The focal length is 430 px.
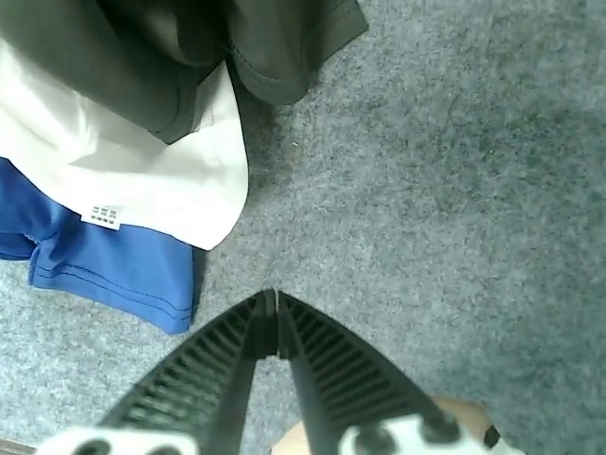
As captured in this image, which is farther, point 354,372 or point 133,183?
point 133,183

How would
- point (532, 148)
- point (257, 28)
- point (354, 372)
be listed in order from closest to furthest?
1. point (354, 372)
2. point (257, 28)
3. point (532, 148)

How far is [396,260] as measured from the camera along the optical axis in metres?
0.23

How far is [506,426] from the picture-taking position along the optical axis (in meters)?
0.23

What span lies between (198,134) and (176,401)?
0.453ft

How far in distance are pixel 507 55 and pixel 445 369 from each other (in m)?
0.17

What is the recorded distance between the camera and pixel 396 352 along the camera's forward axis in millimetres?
236

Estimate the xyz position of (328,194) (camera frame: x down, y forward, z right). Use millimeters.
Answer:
(-18, 233, 14)

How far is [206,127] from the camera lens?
19.8 cm

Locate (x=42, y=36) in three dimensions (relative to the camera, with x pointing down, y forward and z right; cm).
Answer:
(-5.3, 11.7, -7.1)

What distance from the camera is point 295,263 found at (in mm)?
240

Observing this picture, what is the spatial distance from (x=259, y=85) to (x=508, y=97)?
0.12 meters

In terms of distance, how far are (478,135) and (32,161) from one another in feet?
0.67

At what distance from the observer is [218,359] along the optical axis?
9.9 centimetres

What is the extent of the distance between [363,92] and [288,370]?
0.524 feet

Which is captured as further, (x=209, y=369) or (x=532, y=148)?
(x=532, y=148)

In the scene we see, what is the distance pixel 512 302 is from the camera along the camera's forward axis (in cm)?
22.8

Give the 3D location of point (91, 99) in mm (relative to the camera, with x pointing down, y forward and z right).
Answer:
(-44, 146, -72)

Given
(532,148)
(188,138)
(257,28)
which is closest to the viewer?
(257,28)

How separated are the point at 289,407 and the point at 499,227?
0.15 m

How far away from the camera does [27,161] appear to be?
165 millimetres

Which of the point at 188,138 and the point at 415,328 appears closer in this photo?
the point at 188,138

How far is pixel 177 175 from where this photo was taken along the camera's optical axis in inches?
7.18
